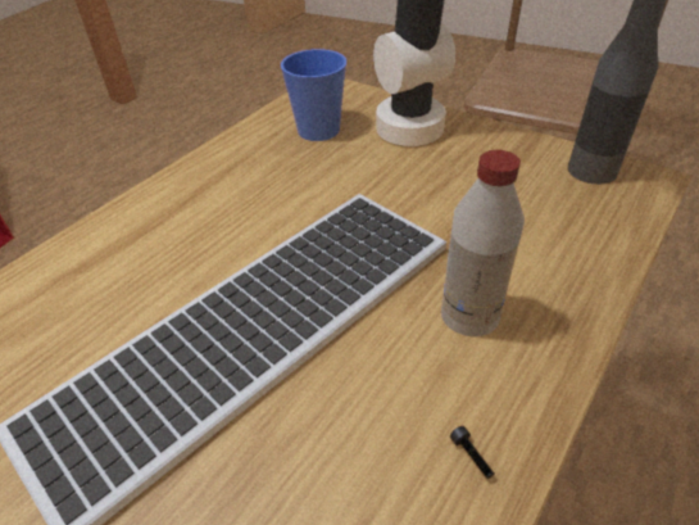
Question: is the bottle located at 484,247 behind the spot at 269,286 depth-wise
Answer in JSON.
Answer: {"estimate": false}

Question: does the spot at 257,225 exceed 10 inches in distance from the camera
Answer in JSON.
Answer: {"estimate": true}

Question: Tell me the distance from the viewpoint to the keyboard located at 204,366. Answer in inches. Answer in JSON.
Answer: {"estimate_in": 18.3}

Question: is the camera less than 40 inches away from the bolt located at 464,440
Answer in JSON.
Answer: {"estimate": true}

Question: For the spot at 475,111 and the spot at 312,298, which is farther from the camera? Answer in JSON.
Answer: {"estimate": "spot at 475,111"}

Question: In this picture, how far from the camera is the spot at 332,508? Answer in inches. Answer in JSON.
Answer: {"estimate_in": 15.4}

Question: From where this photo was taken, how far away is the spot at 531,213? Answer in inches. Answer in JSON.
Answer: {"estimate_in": 24.9}

